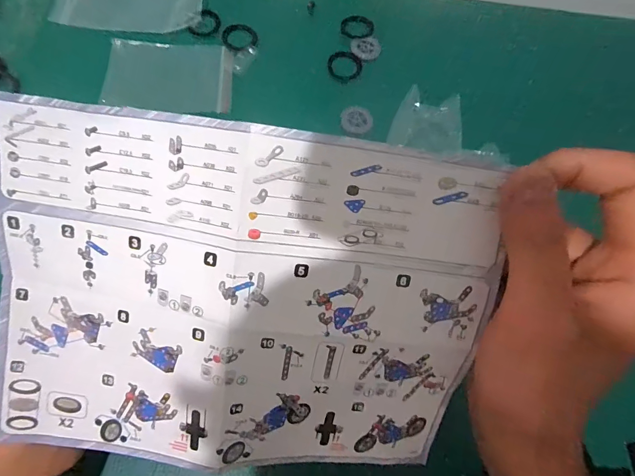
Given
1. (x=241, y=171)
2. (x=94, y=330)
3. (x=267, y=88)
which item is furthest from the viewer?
(x=267, y=88)

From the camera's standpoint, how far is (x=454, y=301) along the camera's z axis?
169 millimetres

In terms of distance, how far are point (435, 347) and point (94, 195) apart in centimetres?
16.8

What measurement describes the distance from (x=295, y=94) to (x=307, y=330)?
0.973ft

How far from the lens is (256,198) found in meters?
0.15

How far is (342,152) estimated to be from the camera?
14.5cm

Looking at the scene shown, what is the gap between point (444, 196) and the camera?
159mm

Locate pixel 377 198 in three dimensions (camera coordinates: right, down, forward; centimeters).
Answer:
(2.5, -1.6, 15.5)

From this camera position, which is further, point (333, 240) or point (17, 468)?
point (17, 468)

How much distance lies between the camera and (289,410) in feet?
0.60

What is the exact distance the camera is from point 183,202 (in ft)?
0.50

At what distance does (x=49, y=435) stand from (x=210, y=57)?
0.36 m

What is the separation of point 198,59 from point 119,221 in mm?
296

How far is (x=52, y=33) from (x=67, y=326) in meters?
0.37

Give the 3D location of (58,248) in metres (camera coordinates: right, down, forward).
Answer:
(-0.119, 0.005, 0.163)

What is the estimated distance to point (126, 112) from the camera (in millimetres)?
144

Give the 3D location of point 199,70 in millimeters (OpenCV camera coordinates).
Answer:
(-123, -174, 381)

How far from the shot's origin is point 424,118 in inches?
14.73

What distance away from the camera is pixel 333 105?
1.281 ft

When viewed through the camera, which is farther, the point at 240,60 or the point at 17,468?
the point at 240,60

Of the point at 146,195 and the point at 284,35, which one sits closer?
the point at 146,195

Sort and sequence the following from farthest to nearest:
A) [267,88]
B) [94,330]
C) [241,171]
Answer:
[267,88] → [94,330] → [241,171]
